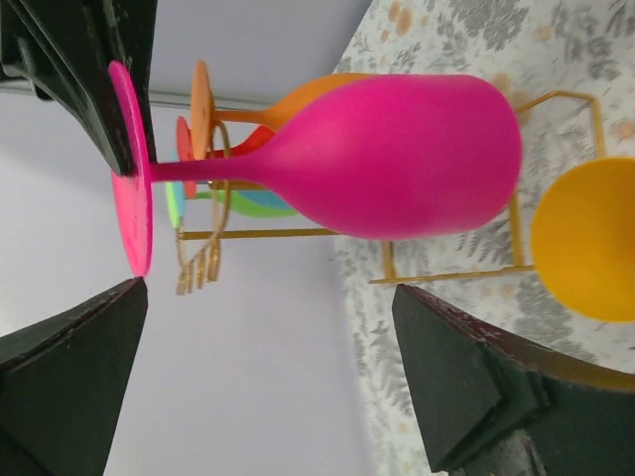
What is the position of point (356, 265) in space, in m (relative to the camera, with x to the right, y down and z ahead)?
(0.070, 0.051, 0.799)

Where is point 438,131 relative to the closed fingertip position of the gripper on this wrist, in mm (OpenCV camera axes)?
(66, -65, 37)

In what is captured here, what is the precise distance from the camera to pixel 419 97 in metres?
0.189

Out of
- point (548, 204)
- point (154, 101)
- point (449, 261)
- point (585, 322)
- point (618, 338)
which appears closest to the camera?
point (548, 204)

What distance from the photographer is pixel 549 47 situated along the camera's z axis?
1.452 feet

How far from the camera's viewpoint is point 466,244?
0.546m

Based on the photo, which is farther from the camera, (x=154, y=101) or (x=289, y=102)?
(x=154, y=101)

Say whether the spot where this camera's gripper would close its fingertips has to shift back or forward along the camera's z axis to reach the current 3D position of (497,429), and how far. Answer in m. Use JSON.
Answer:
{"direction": "back", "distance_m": 0.065}

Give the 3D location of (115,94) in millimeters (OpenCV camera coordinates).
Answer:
(-72, -51, 146)

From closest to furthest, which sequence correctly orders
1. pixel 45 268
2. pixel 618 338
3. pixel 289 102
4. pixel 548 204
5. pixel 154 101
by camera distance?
pixel 548 204 → pixel 289 102 → pixel 618 338 → pixel 45 268 → pixel 154 101

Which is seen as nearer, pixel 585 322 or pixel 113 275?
pixel 585 322

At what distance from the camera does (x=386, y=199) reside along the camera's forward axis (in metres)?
0.185

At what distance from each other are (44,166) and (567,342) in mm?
846

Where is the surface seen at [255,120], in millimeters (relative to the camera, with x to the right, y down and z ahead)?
(-48, -90, 326)

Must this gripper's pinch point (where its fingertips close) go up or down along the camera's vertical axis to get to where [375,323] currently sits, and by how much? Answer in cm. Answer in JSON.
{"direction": "down", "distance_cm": 12.7}

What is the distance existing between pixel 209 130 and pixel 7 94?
2.467 ft

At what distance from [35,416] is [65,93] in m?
0.144

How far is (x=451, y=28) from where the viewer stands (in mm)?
570

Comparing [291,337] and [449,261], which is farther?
[291,337]

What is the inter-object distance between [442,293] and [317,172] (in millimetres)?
450

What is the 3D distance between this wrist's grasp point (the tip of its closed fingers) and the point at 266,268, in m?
0.693

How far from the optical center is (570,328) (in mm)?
421

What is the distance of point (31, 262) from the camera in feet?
2.223

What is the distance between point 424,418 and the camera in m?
0.122

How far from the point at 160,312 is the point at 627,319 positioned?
669 millimetres

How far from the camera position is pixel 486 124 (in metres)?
0.194

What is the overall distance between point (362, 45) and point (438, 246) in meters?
0.413
